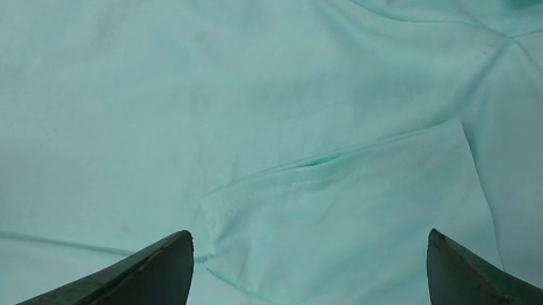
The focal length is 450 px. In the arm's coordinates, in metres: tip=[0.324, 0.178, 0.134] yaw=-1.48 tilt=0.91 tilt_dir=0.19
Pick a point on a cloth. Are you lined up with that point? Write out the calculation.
Cloth: at (328, 100)
Going straight down, the gripper lands at: (342, 225)
Error right in the image: about -0.008 m
Error up in the image: about 0.075 m
Image right, in the arm's axes = (cos(yaw), sin(yaw)) = (cos(-1.48), sin(-1.48)) = (0.091, -0.996)
Image up, in the arm's axes = (-sin(yaw), cos(yaw)) = (0.996, 0.091)
Move = error right * image right + error up * image up = -0.008 * (0.091, -0.996) + 0.075 * (0.996, 0.091) = (0.074, 0.015) m
Goal = tip + move = (0.324, 0.178) + (0.074, 0.015) = (0.398, 0.193) m
Distance to move = sqrt(0.074^2 + 0.015^2) = 0.076 m
Lined up (within 0.02 m)? 0.076 >= 0.02, so no
